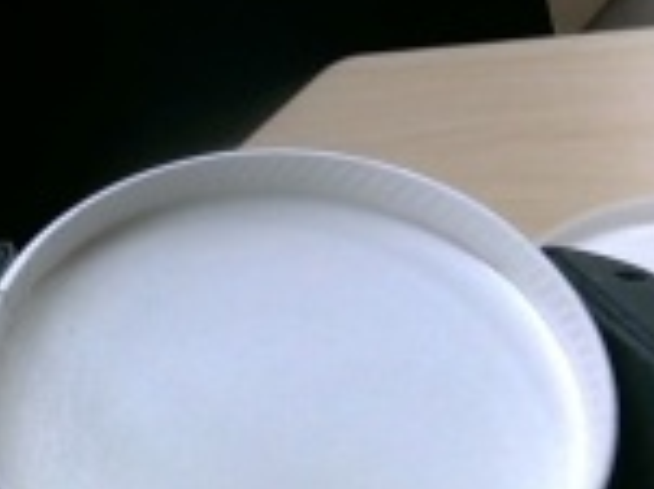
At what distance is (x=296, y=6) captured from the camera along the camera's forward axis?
131.0cm

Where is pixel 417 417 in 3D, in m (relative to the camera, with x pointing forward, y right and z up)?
(0.083, 0.007, -0.015)

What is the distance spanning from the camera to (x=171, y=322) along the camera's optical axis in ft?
0.288

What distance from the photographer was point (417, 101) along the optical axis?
2.117ft

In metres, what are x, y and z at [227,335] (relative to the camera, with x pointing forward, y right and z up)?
(0.087, -0.009, -0.008)

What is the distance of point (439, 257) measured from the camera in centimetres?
9.6

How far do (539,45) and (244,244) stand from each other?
0.573 metres

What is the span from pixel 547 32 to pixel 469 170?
1114 millimetres

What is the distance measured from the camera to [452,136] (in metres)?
0.582

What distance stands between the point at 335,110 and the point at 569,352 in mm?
614

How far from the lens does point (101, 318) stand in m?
0.087

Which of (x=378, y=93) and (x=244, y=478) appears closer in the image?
(x=244, y=478)

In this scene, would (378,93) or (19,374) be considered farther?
(378,93)

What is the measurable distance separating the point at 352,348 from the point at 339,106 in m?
0.617

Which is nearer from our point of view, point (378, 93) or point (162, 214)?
point (162, 214)

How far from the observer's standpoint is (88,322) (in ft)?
0.284

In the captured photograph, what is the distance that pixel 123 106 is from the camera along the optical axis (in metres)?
1.193

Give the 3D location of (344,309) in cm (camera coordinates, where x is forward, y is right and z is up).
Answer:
(9.1, 0.1, -0.6)

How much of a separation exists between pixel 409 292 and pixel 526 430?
0.017 metres

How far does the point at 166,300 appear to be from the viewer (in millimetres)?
89

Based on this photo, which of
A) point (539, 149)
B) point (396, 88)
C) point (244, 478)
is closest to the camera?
point (244, 478)

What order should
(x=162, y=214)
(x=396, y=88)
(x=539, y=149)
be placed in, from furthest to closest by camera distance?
(x=396, y=88)
(x=539, y=149)
(x=162, y=214)

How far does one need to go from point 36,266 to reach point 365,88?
62.8 cm
